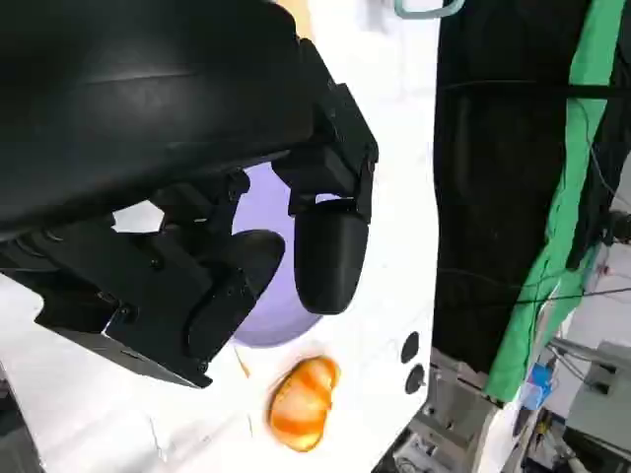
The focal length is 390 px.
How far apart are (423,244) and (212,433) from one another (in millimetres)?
393

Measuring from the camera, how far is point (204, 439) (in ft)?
1.15

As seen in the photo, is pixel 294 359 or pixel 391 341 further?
pixel 391 341

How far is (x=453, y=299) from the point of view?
99.7 cm

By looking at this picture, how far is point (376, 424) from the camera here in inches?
24.42

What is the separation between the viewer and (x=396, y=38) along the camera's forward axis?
1.418ft

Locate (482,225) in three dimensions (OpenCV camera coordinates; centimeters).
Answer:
(37.5, -3.0, 89.8)

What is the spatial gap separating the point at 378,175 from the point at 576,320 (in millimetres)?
1933

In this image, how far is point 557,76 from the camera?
74.0 centimetres

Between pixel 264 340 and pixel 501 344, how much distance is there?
31.20 inches

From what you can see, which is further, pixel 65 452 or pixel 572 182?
pixel 572 182

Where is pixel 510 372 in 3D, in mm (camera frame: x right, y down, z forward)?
(460, 329, 934)

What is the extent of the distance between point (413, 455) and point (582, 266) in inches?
56.25

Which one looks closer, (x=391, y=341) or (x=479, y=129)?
(x=391, y=341)

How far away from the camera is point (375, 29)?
0.40 m

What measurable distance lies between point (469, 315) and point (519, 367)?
6.40 inches

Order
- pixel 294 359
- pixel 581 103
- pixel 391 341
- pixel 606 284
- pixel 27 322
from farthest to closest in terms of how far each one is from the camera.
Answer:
pixel 606 284 > pixel 581 103 > pixel 391 341 > pixel 294 359 > pixel 27 322

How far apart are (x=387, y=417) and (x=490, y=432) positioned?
0.54 m

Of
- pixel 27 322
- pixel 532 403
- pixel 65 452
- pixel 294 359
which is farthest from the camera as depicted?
pixel 532 403

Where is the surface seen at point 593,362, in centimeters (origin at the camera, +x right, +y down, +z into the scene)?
(92.2, 42.3, 129.9)

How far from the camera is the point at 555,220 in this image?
81.5cm

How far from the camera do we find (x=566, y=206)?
85.4cm

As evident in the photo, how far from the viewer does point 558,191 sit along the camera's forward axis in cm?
79.2
